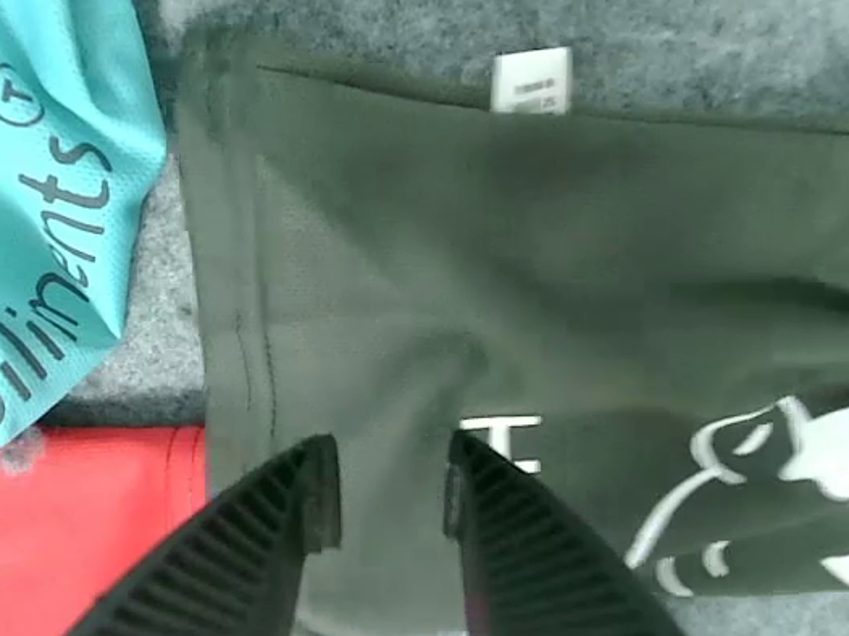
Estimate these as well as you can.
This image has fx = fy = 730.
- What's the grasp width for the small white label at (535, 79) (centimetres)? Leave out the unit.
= 1.8
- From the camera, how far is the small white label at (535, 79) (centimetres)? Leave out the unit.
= 17.4
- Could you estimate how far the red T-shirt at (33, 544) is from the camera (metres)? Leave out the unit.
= 0.195
